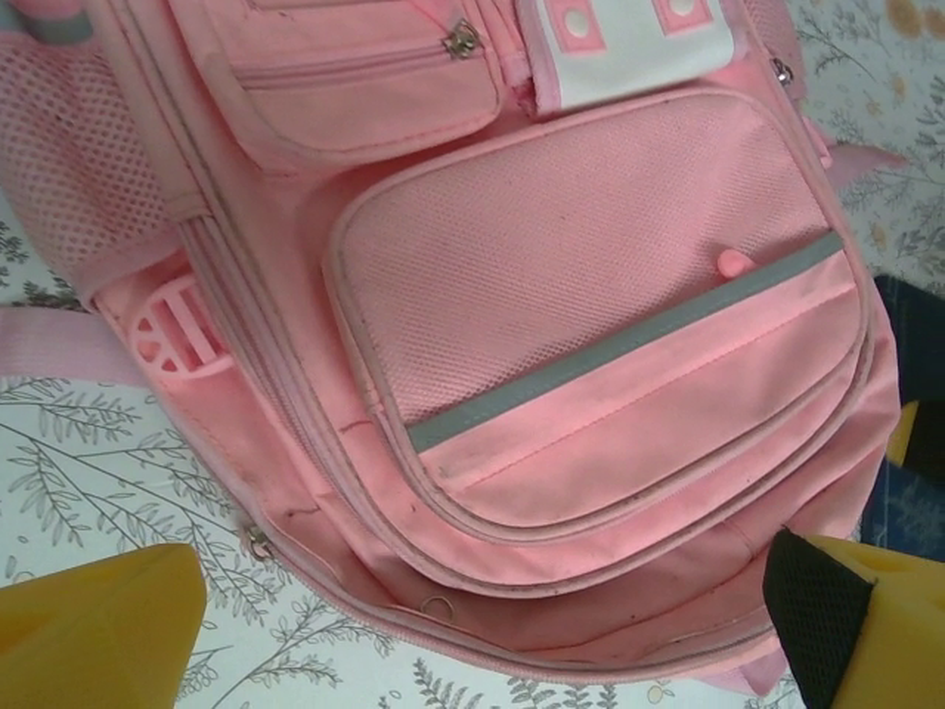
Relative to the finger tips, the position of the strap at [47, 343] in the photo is higher.
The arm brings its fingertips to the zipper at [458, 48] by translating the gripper 1.0 cm to the left, 8.2 cm up and 17.7 cm forward.
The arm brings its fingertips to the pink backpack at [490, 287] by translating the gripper 0.2 cm to the right, 0.5 cm up and 12.4 cm forward.
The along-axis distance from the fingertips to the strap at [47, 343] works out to 12.3 cm.
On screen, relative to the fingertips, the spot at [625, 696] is lower.
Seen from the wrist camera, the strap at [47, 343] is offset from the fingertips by 16.2 cm to the left.
